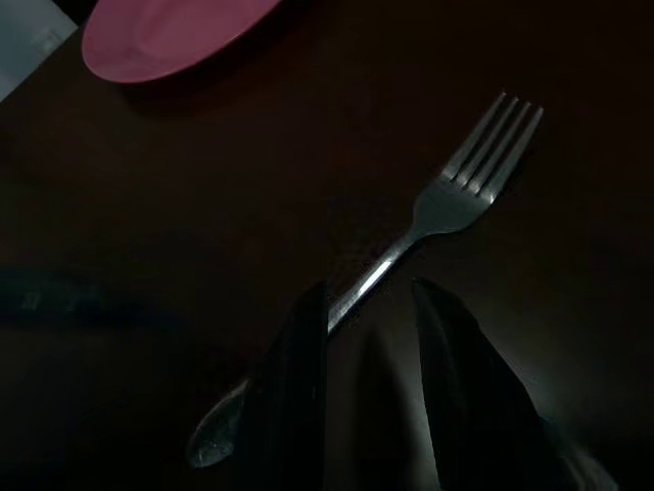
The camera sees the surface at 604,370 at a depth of 113 millimetres.
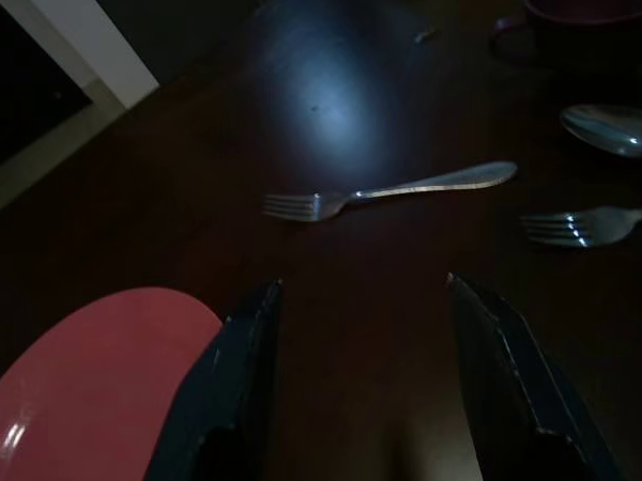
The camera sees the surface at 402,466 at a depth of 193 millimetres.
